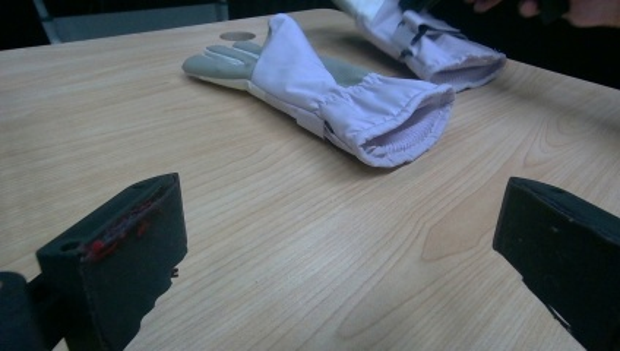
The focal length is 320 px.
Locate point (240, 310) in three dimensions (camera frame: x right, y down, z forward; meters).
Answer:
(-0.029, 0.056, 0.132)

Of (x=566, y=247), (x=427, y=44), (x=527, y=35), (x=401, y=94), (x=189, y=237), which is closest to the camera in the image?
(x=566, y=247)

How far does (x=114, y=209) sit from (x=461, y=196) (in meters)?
0.188

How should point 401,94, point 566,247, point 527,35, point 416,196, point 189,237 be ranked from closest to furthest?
point 566,247, point 189,237, point 416,196, point 401,94, point 527,35

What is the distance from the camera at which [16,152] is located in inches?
8.27

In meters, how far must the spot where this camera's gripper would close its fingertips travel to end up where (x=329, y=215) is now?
0.067

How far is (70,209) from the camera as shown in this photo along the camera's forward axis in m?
0.172

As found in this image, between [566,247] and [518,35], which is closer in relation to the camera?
[566,247]

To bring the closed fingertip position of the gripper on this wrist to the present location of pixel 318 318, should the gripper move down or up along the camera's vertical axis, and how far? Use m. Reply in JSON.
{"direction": "down", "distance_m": 0.051}

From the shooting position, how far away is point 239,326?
127mm

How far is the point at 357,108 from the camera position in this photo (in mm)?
217

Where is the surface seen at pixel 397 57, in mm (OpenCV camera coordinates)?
(95, -129, 346)

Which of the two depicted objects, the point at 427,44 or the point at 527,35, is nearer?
the point at 427,44

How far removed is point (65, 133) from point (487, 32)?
1.750 ft

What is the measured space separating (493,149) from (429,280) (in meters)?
0.143

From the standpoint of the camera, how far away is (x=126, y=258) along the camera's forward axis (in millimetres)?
62

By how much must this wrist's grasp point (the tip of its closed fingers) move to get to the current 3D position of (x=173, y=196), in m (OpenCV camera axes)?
(-0.043, -0.002, -0.036)

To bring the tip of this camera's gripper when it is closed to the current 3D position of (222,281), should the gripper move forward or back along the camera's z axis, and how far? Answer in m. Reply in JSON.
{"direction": "forward", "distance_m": 0.029}

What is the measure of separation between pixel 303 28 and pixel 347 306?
1.494ft

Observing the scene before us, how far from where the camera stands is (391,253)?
0.522ft

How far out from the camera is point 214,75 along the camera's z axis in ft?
0.943

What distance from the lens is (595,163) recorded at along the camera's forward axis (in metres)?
0.232

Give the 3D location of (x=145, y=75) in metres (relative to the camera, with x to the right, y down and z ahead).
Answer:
(-0.168, -0.103, 0.322)

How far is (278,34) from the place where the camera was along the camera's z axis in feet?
0.907

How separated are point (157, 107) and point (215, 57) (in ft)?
0.238

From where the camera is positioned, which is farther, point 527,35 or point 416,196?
point 527,35

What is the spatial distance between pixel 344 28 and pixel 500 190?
1.280 ft
